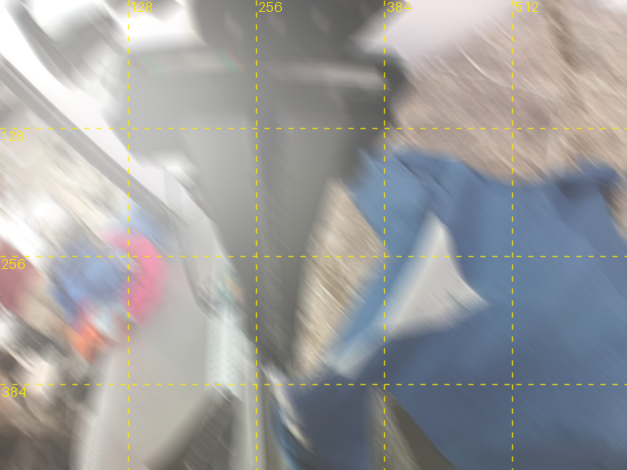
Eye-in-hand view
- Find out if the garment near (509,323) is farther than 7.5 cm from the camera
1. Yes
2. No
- 1
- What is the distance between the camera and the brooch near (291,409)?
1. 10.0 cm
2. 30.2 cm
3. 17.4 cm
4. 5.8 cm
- 1
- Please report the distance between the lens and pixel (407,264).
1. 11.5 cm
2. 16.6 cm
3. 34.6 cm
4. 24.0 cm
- 4
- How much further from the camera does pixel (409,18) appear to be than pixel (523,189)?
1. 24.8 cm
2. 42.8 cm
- 1
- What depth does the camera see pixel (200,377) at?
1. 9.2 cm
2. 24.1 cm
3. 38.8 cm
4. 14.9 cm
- 3
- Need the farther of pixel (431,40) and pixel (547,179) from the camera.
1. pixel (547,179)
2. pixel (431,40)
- 2
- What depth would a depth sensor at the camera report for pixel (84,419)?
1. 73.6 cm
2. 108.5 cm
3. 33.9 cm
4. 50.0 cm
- 4
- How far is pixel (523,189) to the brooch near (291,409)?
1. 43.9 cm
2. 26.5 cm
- 2
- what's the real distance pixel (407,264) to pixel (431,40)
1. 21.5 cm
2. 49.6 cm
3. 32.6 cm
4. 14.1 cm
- 2
